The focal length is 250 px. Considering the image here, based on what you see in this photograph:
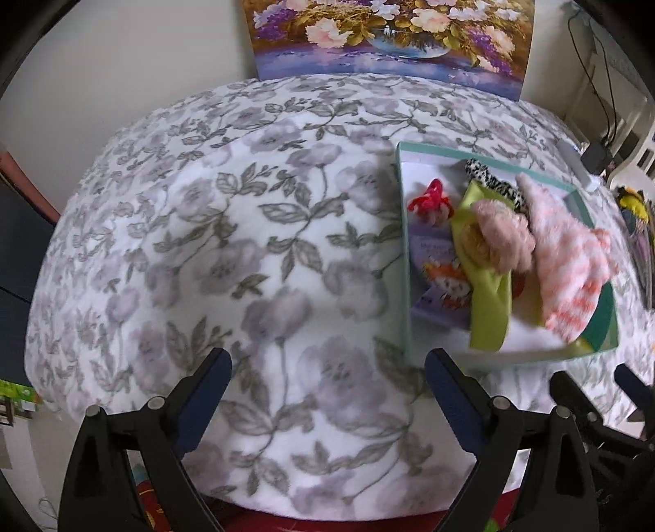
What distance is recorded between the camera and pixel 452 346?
0.613 ft

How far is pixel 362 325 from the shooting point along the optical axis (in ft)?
0.663

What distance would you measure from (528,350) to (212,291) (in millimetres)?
310

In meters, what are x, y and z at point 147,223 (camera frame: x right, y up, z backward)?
(-0.238, 0.077, -0.268)

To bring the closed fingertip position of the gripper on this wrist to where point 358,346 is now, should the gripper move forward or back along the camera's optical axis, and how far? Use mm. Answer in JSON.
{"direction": "forward", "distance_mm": 65}

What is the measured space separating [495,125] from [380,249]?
0.346 metres

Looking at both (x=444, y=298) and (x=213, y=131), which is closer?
(x=444, y=298)

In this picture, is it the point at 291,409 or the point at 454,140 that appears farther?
the point at 454,140

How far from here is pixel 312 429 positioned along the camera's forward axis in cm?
17.2

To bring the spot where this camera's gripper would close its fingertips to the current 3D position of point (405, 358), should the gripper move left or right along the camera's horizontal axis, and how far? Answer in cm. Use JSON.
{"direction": "right", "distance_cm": 6.3}

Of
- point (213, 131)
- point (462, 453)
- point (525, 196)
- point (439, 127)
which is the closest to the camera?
point (462, 453)

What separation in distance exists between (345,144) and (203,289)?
0.238 meters

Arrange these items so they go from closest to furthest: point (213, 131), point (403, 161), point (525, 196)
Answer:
point (525, 196) < point (403, 161) < point (213, 131)

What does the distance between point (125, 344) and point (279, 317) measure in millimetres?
190

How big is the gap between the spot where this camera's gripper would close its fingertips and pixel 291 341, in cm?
7.8

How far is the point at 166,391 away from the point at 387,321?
8.53 inches

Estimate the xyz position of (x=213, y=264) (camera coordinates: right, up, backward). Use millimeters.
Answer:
(-114, 17, -235)

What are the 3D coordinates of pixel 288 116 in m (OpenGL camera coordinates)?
(-0.057, 0.250, -0.321)

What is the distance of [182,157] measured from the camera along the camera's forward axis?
0.314 meters

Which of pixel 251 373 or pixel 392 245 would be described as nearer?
pixel 251 373

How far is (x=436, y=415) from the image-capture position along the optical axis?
16.8 cm

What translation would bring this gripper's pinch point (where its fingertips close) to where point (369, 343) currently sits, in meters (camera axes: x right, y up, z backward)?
(0.034, -0.015, -0.065)

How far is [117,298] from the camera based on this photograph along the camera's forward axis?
231 mm

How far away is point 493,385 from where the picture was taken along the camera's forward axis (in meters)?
0.170

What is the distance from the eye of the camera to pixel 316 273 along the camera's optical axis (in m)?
0.222

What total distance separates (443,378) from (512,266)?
0.300 feet

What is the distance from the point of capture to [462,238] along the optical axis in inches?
7.37
